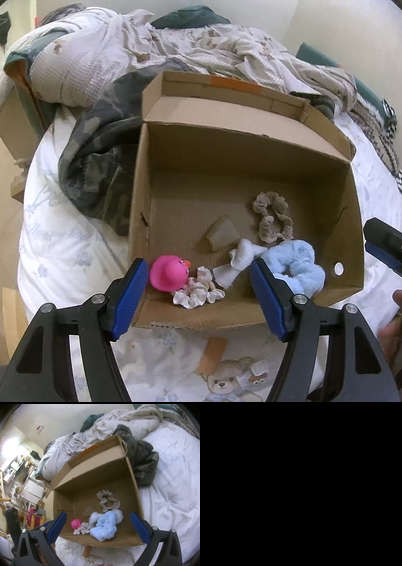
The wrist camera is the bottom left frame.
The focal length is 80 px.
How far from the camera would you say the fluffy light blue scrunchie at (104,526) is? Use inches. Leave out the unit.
6.5
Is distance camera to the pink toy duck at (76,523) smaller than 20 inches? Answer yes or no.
yes
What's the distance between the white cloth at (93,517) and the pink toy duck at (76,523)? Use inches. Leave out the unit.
3.2
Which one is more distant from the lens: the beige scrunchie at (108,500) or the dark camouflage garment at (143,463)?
beige scrunchie
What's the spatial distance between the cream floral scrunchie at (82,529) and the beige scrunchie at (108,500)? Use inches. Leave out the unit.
5.6
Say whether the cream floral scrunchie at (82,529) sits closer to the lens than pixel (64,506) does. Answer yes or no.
yes
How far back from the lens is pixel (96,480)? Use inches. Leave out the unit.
9.7
